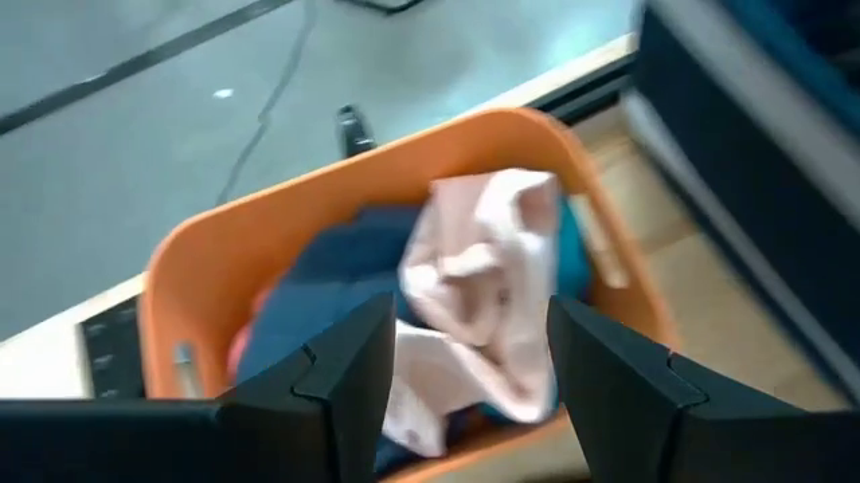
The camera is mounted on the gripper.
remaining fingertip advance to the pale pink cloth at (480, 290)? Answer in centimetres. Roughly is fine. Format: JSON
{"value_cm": 7}
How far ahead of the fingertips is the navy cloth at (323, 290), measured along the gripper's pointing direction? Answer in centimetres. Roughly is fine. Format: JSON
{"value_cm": 10}
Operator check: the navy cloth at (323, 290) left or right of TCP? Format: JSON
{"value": "left"}
